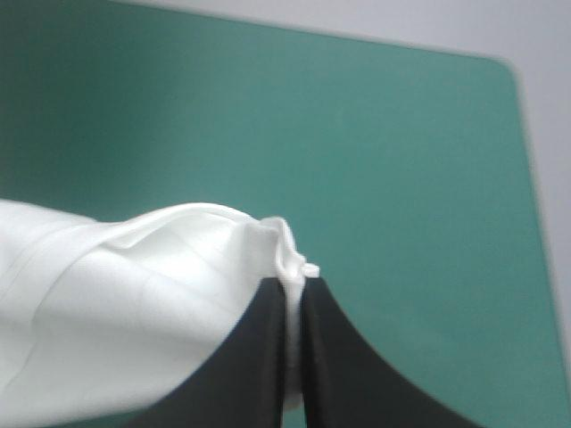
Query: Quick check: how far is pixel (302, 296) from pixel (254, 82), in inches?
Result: 17.5
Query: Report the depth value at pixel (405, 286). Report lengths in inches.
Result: 17.2
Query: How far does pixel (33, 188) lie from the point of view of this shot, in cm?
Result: 42.2
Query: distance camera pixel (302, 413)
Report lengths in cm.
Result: 37.2
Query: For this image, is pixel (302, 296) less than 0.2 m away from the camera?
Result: Yes
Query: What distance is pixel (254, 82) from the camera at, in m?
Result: 0.521
